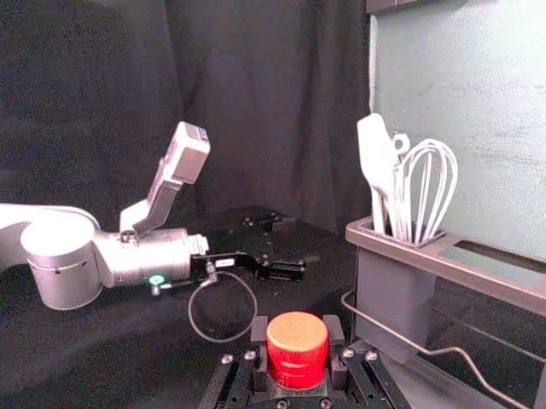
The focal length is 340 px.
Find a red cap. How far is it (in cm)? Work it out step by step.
Location: (296, 348)
Edges: (297, 311), (297, 389)
Span in pixels = 389 - 311 = 78 px
Actual span ≈ 3.1 cm
Distance from the camera = focal length · actual span / span in pixels = 340 · 3.1 / 78 = 13.5 cm
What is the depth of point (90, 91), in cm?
64.5
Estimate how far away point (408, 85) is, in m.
0.815
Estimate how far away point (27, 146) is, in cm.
62.7
